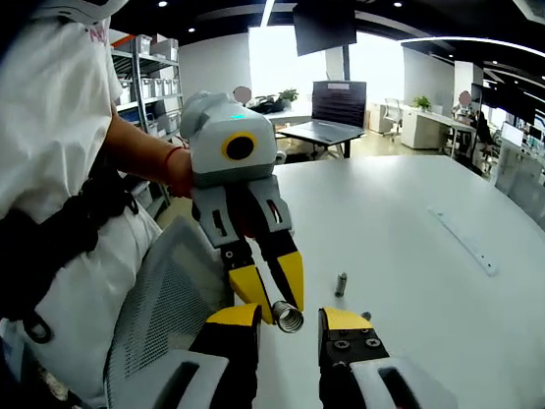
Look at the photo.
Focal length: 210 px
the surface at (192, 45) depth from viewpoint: 3126 millimetres
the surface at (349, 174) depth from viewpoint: 736 millimetres
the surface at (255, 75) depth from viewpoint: 3586 millimetres
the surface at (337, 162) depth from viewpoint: 833 millimetres
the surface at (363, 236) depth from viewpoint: 455 millimetres
